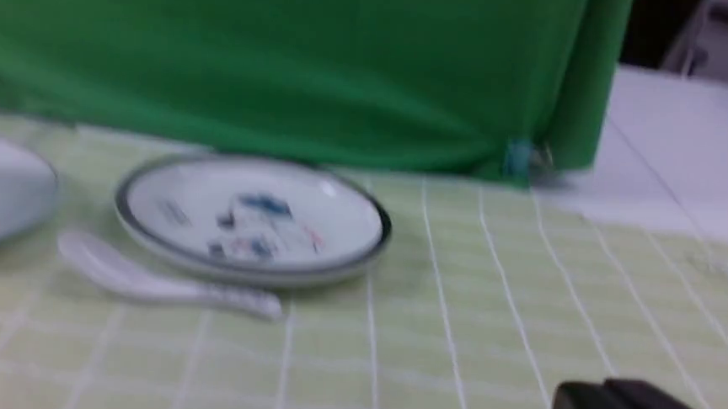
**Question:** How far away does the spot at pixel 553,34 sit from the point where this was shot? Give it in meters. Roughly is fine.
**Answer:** 0.62 m

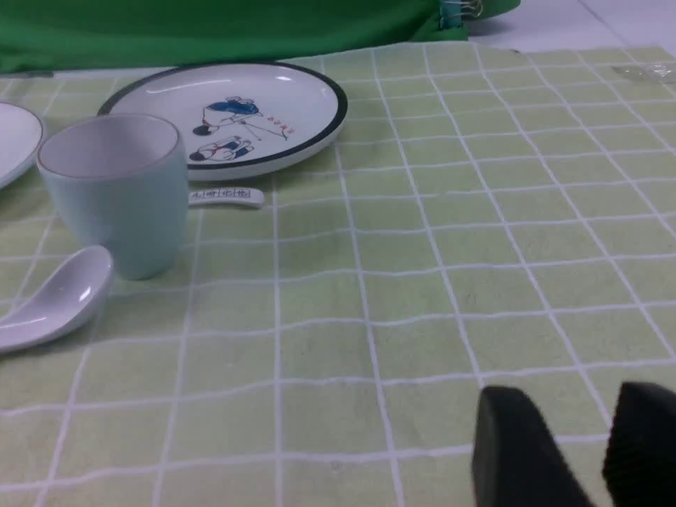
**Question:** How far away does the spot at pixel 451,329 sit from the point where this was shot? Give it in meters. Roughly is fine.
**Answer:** 0.32 m

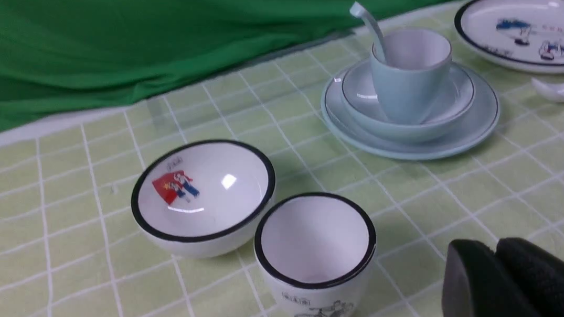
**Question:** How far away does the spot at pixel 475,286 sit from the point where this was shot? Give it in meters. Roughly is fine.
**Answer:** 0.09 m

